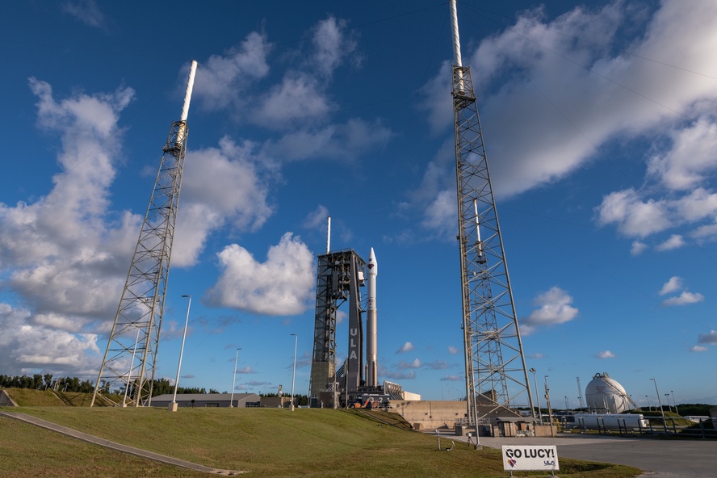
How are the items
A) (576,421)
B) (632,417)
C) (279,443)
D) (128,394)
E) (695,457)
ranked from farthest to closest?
(576,421) → (632,417) → (128,394) → (279,443) → (695,457)

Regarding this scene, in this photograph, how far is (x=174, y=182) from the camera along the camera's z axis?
53.4 metres

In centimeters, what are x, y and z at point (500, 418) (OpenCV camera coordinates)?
(1509, 1906, 4719)

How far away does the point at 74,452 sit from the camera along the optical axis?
2005cm

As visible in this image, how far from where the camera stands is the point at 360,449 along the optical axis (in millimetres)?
31580

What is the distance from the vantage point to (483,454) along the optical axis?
2799cm

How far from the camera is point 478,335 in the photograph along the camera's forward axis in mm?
49071

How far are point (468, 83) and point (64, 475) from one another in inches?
2132

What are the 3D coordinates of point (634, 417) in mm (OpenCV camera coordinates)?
(37830, 24482, 60525)

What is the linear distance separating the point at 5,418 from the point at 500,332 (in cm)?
4045

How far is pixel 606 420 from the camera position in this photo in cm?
6211

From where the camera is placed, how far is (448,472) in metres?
20.5

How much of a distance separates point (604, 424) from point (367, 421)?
30681 mm

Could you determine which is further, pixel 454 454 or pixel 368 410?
pixel 368 410

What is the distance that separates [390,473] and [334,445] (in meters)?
16.4

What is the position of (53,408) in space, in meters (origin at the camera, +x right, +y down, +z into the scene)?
(-19.01, 10.60, 28.27)

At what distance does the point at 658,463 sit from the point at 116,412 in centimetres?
3264

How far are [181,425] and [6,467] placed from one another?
14296 mm

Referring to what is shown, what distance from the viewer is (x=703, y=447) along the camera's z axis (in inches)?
1195

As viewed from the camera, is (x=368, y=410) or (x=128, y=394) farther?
(x=368, y=410)

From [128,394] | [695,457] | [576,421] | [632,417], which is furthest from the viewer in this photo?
[576,421]

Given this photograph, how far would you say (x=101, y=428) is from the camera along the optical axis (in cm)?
2550
